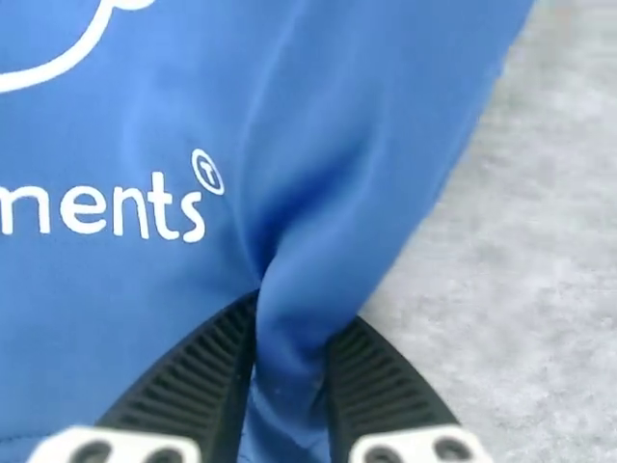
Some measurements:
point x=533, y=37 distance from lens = 0.137 metres
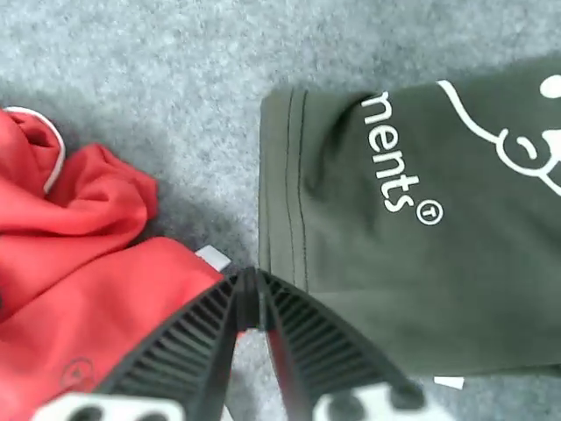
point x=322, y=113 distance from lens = 0.201 metres
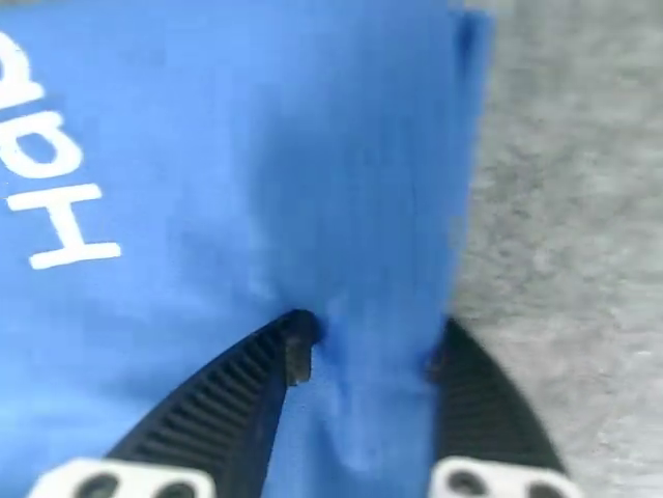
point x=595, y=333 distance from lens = 0.115 metres
